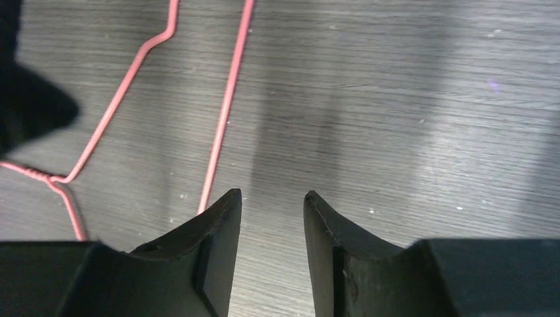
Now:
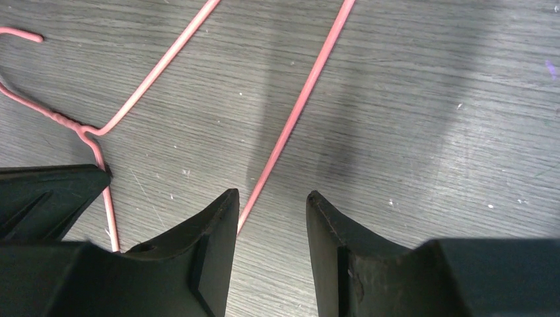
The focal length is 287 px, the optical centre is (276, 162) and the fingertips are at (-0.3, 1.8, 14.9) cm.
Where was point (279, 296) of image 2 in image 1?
[278, 307]
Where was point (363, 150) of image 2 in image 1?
[342, 165]
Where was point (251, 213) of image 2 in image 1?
[245, 230]
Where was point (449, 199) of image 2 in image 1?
[422, 204]
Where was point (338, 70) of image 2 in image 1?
[313, 97]
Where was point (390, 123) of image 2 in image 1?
[363, 140]
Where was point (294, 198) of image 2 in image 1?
[284, 213]
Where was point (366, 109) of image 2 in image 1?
[340, 129]
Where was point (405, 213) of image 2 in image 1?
[385, 220]
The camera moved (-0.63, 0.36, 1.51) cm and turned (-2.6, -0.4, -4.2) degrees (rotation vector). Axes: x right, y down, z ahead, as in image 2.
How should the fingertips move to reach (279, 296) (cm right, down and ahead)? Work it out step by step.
Same point in image 1: (278, 307)
Lens distortion: small
With the camera's turn undone = (278, 307) rotated by (2.6, 0.4, 4.2) degrees = (270, 291)
Parallax in x = 270 - 279 = -9 px, too small to triangulate
Depth ≈ 18.7 cm
Right of the camera = (x - centre x) · depth / focal length = (279 - 276) · 18.7 / 287 = 0.2 cm
Down from the camera = (y - centre y) · depth / focal length = (296 - 162) · 18.7 / 287 = 8.7 cm
From the fingertips = (right, down, depth) - fingertips = (0.2, 8.7, 18.7) - (-0.3, 1.8, 14.9) = (0.5, 6.9, 3.8) cm
Would the fingertips close on that exact spot? no
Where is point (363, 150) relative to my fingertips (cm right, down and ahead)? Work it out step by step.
Same point in image 1: (342, 165)
Lens distortion: small
With the camera's turn undone = (342, 165) rotated by (2.6, 0.4, 4.2) degrees = (344, 157)
Parallax in x = 344 - 363 = -19 px
Pixels from centre = 344 - 276 = 68 px
Depth = (focal length · move right - pixels from centre · move ahead) / parallax = (287 · (-0.63) - 68 · 1.51) / (-19) = (-180.81 - 102.68) / (-19) = -283.49 / (-19) = 14.9 cm
Right of the camera = (x - centre x) · depth / focal length = (363 - 276) · 14.9 / 287 = 4.5 cm
Down from the camera = (y - centre y) · depth / focal length = (150 - 162) · 14.9 / 287 = -0.6 cm
From the fingertips = (right, down, depth) - fingertips = (4.5, -0.6, 14.9) - (-0.3, 1.8, 14.9) = (4.8, -2.4, 0.0) cm
Would the fingertips close on that exact spot? no
